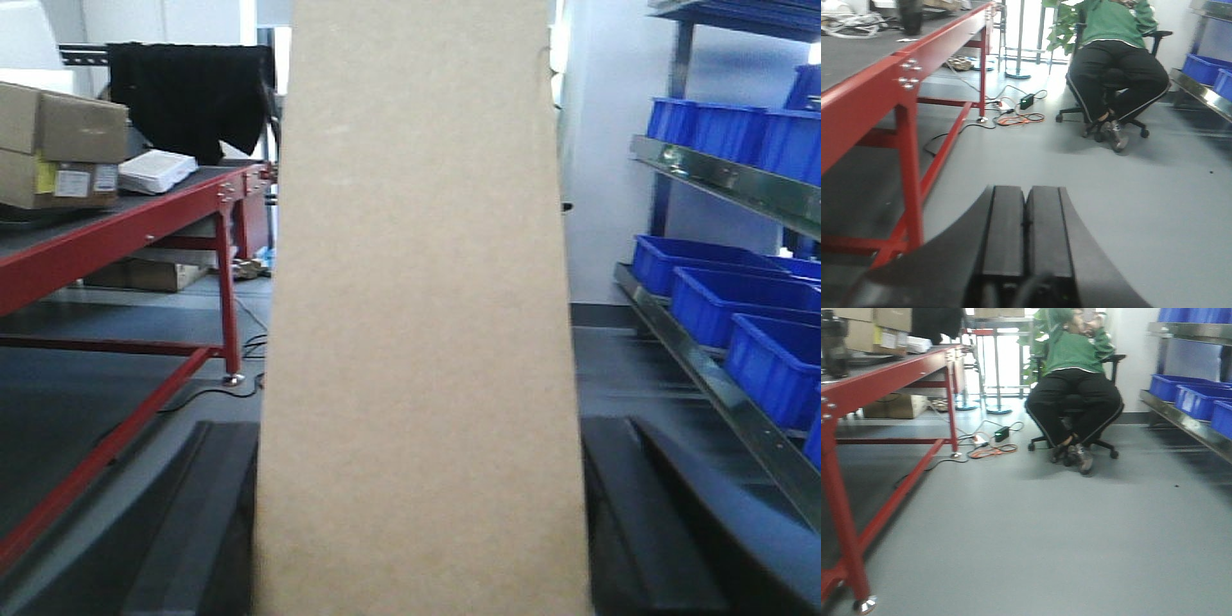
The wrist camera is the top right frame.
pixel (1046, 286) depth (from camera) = 0.08 m
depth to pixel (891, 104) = 0.72 m
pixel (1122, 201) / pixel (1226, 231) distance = 0.45 m
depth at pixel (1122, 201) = 1.55 m
